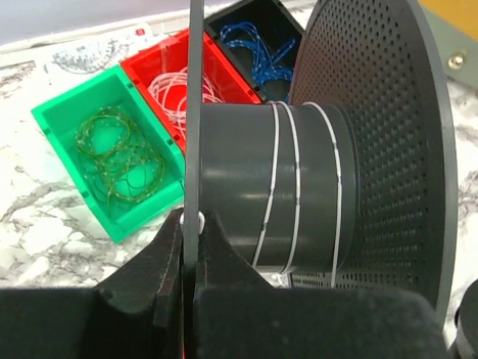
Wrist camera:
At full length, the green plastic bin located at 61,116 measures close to 7.2 inches.
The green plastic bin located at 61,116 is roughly 4.6 inches across.
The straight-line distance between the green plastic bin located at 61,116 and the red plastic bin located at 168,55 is 6.2 inches.
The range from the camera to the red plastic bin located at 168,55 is 20.9 inches.
